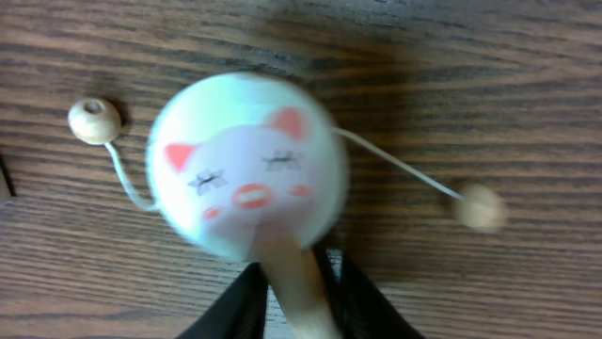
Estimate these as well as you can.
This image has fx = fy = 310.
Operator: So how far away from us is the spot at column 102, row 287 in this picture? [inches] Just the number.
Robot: 4.3
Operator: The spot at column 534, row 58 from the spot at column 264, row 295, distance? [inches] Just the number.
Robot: 3.6
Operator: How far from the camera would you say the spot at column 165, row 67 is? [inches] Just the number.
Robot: 3.1
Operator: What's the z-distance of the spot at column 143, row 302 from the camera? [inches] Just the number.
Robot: 4.3
